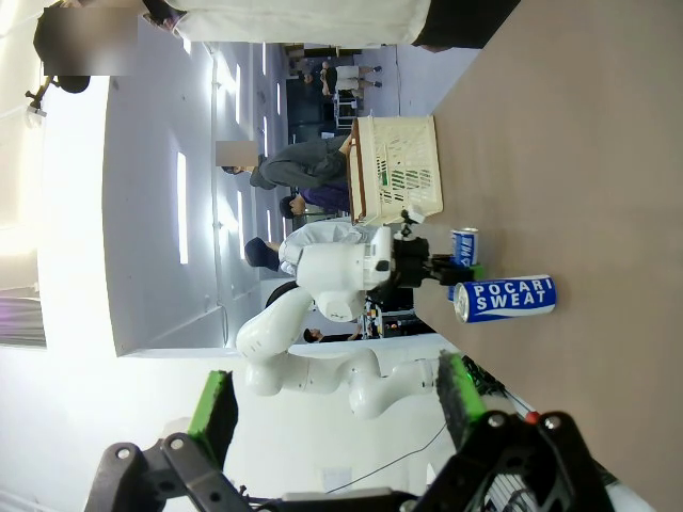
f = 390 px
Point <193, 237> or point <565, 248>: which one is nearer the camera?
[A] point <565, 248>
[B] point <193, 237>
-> [A]
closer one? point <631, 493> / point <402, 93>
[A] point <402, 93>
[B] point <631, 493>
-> [B]
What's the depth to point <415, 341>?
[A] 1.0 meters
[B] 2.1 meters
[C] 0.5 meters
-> [B]
